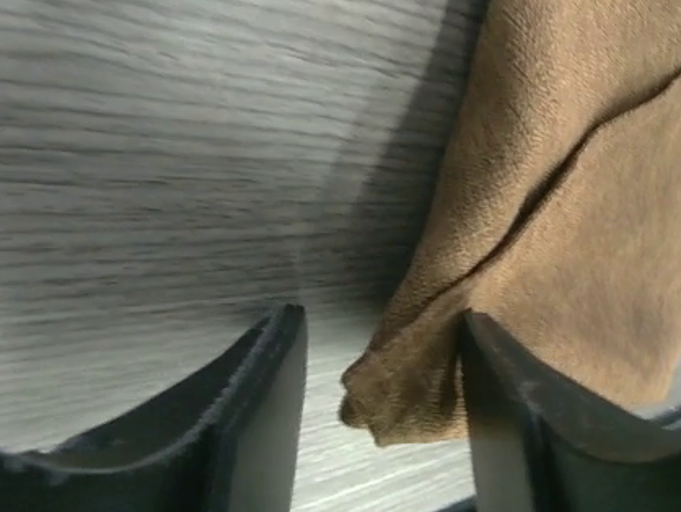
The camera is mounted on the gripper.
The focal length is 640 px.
The surface at <373, 459> lies at a distance from the surface at <509, 465> of about 13.3 centimetres.
The surface at <673, 491> lies at a distance from the surface at <157, 357> of about 11.6 centimetres.
The surface at <302, 374> lies at a distance from the surface at <336, 377> of about 4.7 centimetres.
Comparing the surface at <302, 374> with the surface at <336, 377>, the nearer to the camera is the surface at <302, 374>.
From the camera's viewpoint, the farther of the surface at <157, 357> and the surface at <509, 465> is the surface at <157, 357>.
The image puts the surface at <673, 491> at a depth of 4.2 centimetres.
